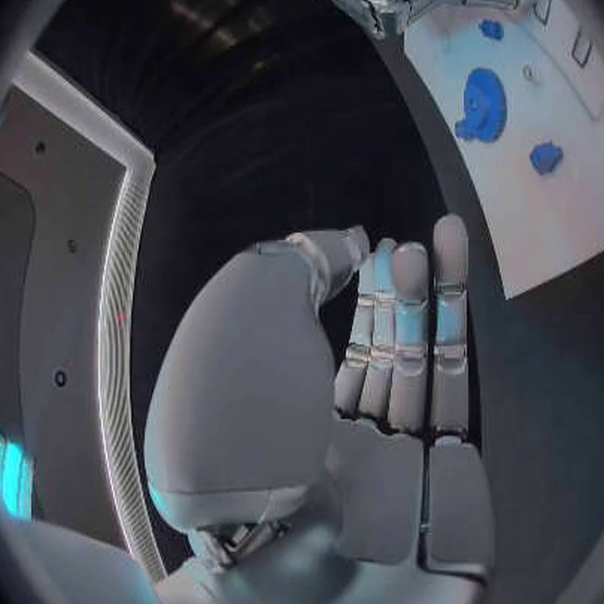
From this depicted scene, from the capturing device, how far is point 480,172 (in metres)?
0.146

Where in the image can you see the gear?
(480,99)

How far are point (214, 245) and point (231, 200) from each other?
175mm

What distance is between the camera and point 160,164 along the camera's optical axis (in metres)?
1.222

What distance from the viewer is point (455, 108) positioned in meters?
0.153

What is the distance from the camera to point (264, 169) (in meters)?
0.772

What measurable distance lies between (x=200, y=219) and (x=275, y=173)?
16.39 inches

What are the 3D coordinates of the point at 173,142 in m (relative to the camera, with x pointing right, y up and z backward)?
(-1.007, 0.976, -1.192)

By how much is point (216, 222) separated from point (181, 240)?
26.1 cm

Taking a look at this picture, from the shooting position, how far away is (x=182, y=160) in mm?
1071

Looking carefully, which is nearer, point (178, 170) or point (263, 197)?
point (263, 197)

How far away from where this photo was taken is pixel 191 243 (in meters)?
0.877

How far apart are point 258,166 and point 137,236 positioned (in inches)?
42.25

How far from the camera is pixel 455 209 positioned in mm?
226

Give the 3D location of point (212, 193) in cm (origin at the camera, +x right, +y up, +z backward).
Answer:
(-44.2, 42.3, -87.7)

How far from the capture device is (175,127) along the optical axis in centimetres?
111.8
